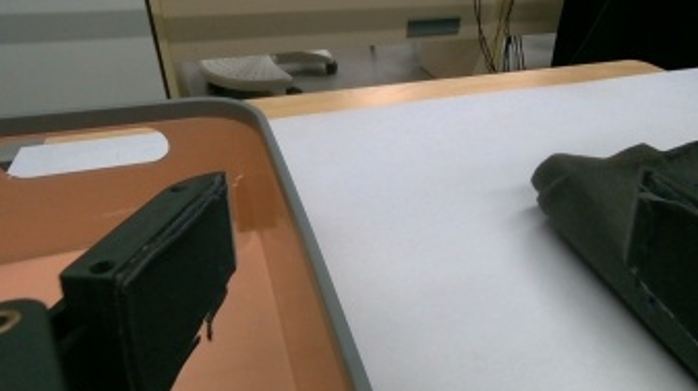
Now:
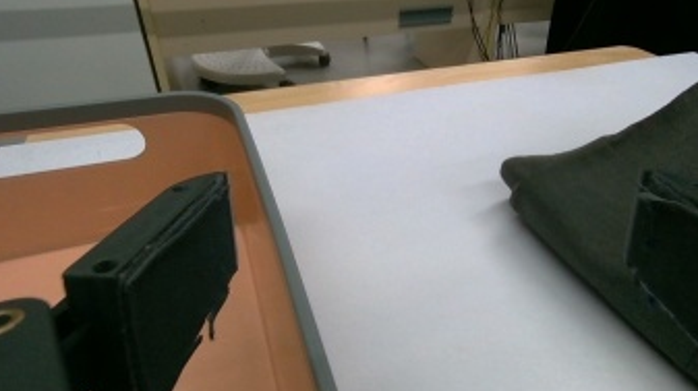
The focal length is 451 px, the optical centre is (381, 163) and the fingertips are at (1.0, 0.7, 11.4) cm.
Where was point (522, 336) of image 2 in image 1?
[543, 343]
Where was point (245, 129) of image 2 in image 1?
[269, 134]
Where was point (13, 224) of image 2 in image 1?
[36, 223]
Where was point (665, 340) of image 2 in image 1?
[675, 343]
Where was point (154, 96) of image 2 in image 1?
[175, 101]
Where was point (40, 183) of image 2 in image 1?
[65, 183]
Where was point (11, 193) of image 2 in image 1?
[36, 193]
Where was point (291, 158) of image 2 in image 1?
[306, 163]
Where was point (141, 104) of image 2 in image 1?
[164, 109]
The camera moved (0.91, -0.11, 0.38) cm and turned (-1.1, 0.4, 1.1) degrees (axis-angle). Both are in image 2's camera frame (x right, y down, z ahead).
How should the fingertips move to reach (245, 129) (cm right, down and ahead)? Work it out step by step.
Same point in image 1: (269, 134)
Lens distortion: small
Without the rotation = (269, 134) rotated by (1.1, -0.4, -1.1) degrees = (265, 127)
Parallax in x = 265 - 245 = 20 px
Pixels from centre = 265 - 381 = -116 px
Depth = (focal length × move right - pixels from centre × move ahead) / parallax = (451 × 0.91 - (-116) × 0.38) / 20 = (410.41 - (-44.08)) / 20 = 454.49 / 20 = 22.7 cm
Right of the camera = (x - centre x) × depth / focal length = (245 - 381) × 22.7 / 451 = -6.8 cm
Down from the camera = (y - centre y) × depth / focal length = (129 - 163) × 22.7 / 451 = -1.7 cm
Offset = (right, down, depth) - fingertips = (-6.8, -1.7, 22.7) - (1.0, 0.7, 11.4) = (-7.8, -2.4, 11.3) cm
Would closing now pinch that exact spot? no
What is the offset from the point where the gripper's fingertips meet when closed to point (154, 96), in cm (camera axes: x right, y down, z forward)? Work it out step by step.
Same point in image 1: (175, 101)
Lens distortion: small, but the shift is too small to rely on once the turn is undone
Estimated depth ≈ 25.0 cm
Right of the camera = (x - centre x) × depth / focal length = (154 - 381) × 25.0 / 451 = -12.6 cm
Down from the camera = (y - centre y) × depth / focal length = (96 - 163) × 25.0 / 451 = -3.7 cm
Offset = (right, down, depth) - fingertips = (-12.6, -3.7, 25.0) - (1.0, 0.7, 11.4) = (-13.6, -4.4, 13.6) cm
Would closing now pinch that exact spot? no
